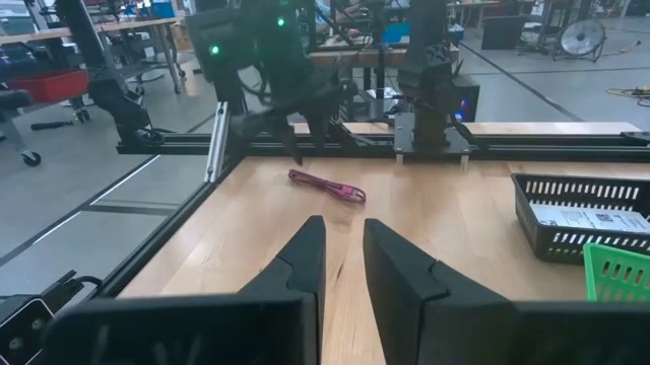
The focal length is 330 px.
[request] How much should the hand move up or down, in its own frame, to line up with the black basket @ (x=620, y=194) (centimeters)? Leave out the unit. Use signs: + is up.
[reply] -9.0
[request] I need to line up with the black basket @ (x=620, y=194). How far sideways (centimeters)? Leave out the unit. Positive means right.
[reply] +32.8
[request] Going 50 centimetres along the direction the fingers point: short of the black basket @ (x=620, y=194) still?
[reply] no
